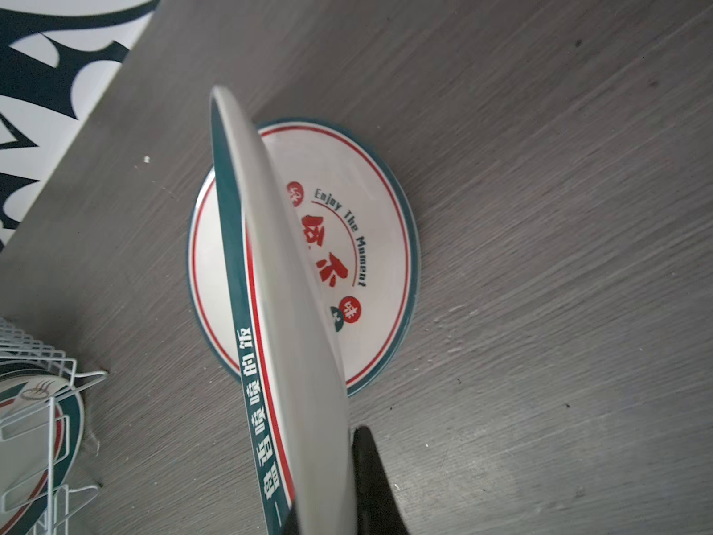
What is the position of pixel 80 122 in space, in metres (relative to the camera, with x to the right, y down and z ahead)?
(-0.375, -0.184, 0.395)

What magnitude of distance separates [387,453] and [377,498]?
0.195 meters

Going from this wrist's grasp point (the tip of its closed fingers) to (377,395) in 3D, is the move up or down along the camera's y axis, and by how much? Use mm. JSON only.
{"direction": "down", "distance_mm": 44}

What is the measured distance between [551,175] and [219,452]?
367 mm

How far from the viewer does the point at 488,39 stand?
0.657ft

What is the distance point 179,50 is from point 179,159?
105 mm

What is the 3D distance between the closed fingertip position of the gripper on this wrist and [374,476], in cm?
2.5

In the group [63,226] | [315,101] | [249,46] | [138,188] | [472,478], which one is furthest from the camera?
[63,226]

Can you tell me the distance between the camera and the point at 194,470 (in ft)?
1.040

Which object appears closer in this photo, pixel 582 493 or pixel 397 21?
pixel 582 493

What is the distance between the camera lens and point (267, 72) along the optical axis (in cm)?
26.6

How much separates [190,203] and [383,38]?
228 mm

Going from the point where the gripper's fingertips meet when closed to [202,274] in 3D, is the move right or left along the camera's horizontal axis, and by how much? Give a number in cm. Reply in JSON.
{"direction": "left", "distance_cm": 12.4}

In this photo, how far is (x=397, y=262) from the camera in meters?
0.194

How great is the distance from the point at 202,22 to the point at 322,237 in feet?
0.838

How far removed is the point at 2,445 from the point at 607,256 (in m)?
0.558

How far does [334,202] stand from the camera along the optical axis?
0.210 metres

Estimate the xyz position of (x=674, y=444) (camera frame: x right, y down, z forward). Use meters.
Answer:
(0.179, 0.093, 0.174)

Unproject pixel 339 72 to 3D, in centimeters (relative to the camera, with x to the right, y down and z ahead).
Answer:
(-1.4, -14.4, 24.0)

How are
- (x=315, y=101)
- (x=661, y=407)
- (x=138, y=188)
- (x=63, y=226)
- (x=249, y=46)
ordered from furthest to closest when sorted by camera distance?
(x=63, y=226)
(x=138, y=188)
(x=249, y=46)
(x=315, y=101)
(x=661, y=407)

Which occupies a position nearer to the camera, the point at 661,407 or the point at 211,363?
the point at 661,407

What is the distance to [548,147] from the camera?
190 mm

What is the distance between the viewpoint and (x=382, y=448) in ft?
0.782

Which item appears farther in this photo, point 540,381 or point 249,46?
point 249,46

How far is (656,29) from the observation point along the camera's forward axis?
17.1cm

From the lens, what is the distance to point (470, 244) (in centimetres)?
20.9

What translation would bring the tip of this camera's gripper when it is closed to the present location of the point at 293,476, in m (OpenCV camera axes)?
(-0.013, -0.004, -0.023)
